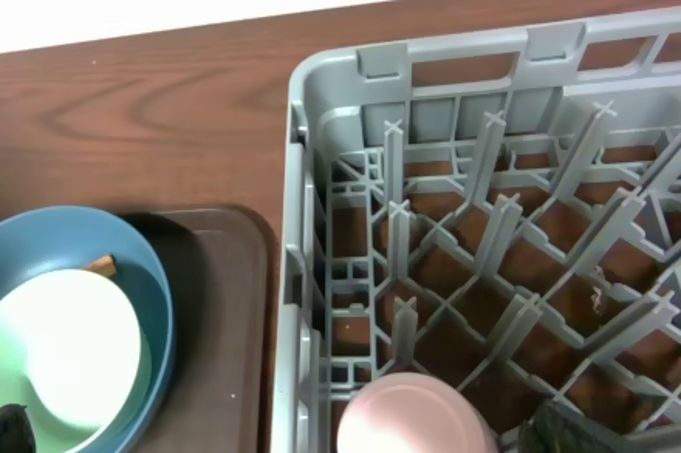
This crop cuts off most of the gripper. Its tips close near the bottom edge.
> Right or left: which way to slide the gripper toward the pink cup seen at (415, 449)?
right
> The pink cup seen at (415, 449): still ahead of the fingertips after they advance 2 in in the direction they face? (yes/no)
yes
